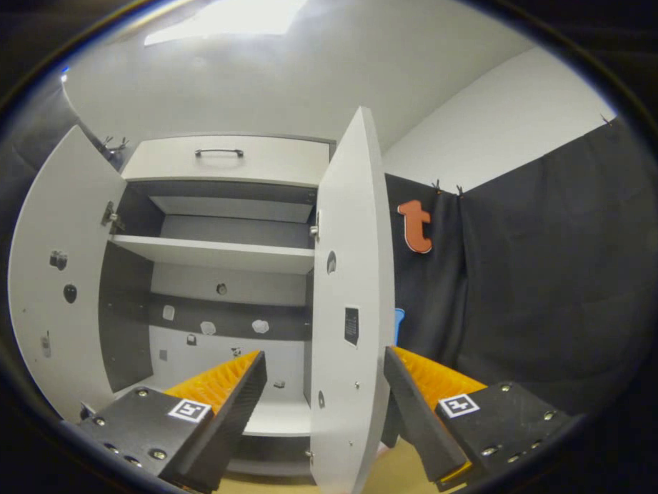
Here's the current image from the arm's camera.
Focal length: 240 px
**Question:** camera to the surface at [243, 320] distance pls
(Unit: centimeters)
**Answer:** 63.5 cm

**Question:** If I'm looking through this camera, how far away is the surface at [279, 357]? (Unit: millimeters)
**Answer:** 621 mm

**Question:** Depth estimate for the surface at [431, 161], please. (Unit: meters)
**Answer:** 1.607 m

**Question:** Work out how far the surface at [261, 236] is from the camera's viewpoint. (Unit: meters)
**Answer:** 0.732 m

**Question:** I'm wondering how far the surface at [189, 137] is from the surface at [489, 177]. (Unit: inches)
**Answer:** 56.7 in

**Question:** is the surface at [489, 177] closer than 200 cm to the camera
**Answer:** yep

